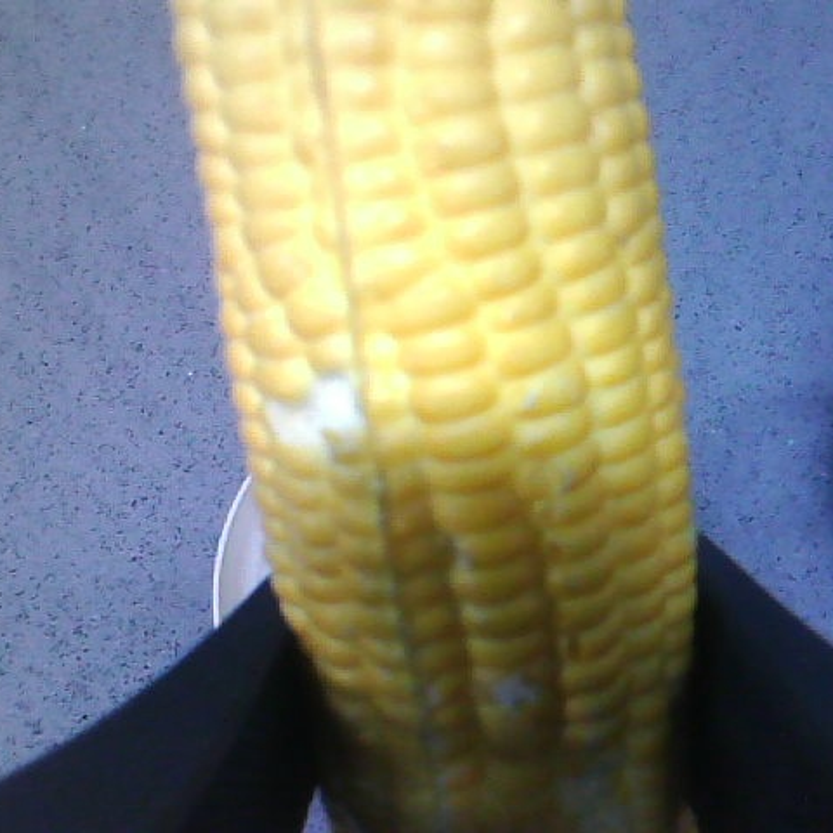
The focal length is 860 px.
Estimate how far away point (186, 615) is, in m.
0.401
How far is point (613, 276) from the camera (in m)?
0.079
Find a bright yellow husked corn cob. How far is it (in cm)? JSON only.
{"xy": [429, 169], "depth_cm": 7.2}
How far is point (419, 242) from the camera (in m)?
0.073
